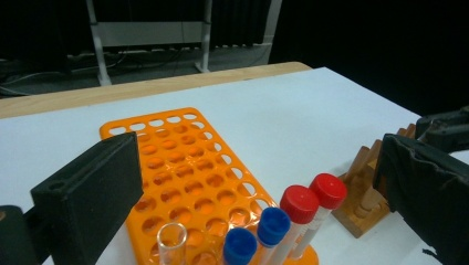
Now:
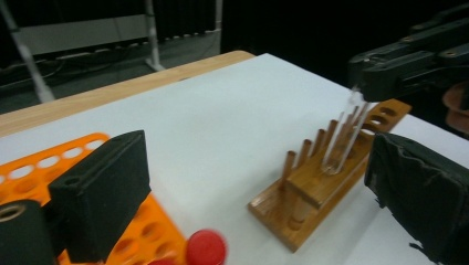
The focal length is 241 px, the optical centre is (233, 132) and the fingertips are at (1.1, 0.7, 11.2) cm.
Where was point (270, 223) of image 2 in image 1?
[336, 208]
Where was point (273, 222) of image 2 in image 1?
[339, 208]
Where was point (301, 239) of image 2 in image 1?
[366, 226]
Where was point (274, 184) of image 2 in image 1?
[340, 177]
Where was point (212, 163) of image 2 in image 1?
[280, 152]
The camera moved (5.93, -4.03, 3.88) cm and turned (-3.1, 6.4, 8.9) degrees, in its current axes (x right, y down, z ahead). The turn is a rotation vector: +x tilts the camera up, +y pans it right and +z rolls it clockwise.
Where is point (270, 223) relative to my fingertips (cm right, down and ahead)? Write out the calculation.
Match in image 1: (336, 208)
Lens distortion: small
With the camera's turn undone = (336, 208) rotated by (3.1, -6.4, -8.9) degrees = (313, 177)
Parallax in y = 177 − 223 = -46 px
Pixels from centre = 177 − 132 = 45 px
Depth = (focal length × move down − pixels from centre × move ahead) / parallax = (241 × (-4.03) − 45 × 3.88) / (-46) = (-971.23 − 174.6) / (-46) = -1145.83 / (-46) = 24.9 cm
Right of the camera = (x − centre x) × depth / focal length = (270 − 233) × 24.9 / 241 = 3.8 cm
Down from the camera = (y − centre y) × depth / focal length = (223 − 132) × 24.9 / 241 = 9.4 cm
Offset = (right, down, depth) − fingertips = (3.8, 9.4, 24.9) − (1.1, 0.7, 11.2) = (2.7, 8.7, 13.7) cm
Is that point where the fingertips would close? no
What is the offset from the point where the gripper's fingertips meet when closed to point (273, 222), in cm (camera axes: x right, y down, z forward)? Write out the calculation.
Match in image 1: (339, 208)
Lens distortion: small
With the camera's turn undone = (339, 208) rotated by (3.1, -6.4, -8.9) degrees = (316, 177)
Parallax in y = 177 − 222 = -45 px
Pixels from centre = 177 − 132 = 45 px
Depth = (focal length × move down − pixels from centre × move ahead) / parallax = (241 × (-4.03) − 45 × 3.88) / (-45) = (-971.23 − 174.6) / (-45) = -1145.83 / (-45) = 25.5 cm
Right of the camera = (x − centre x) × depth / focal length = (273 − 233) × 25.5 / 241 = 4.2 cm
Down from the camera = (y − centre y) × depth / focal length = (222 − 132) × 25.5 / 241 = 9.5 cm
Offset = (right, down, depth) − fingertips = (4.2, 9.5, 25.5) − (1.1, 0.7, 11.2) = (3.1, 8.8, 14.3) cm
Is that point where the fingertips would close? no
